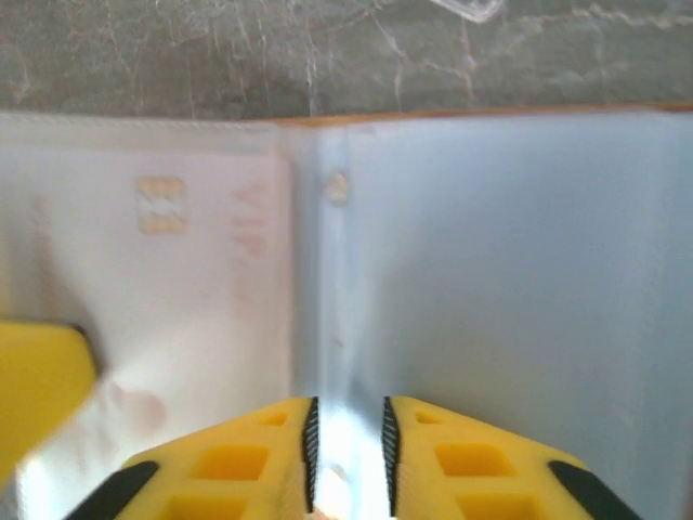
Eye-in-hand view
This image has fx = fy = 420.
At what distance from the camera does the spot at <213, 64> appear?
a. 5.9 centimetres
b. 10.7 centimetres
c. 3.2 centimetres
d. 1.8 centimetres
b. 10.7 centimetres
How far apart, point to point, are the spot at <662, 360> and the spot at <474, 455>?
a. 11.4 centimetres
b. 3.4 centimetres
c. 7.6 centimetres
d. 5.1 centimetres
b. 3.4 centimetres
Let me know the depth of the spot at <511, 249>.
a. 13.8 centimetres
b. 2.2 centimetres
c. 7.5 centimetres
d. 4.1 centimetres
c. 7.5 centimetres
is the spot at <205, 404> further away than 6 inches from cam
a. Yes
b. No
b. No
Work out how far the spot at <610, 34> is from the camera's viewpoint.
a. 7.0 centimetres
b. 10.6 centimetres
a. 7.0 centimetres
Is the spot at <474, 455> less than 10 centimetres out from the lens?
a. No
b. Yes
b. Yes
